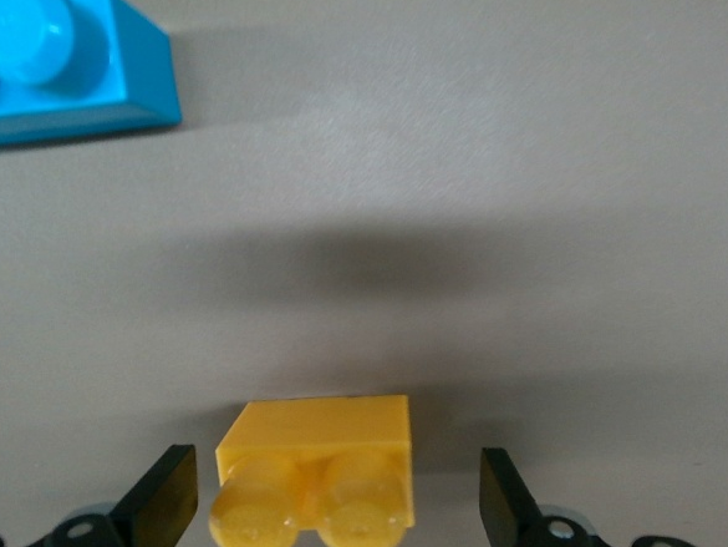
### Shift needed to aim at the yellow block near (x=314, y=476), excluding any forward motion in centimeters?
Translate 0.8 centimeters to the left and 0.0 centimeters down.

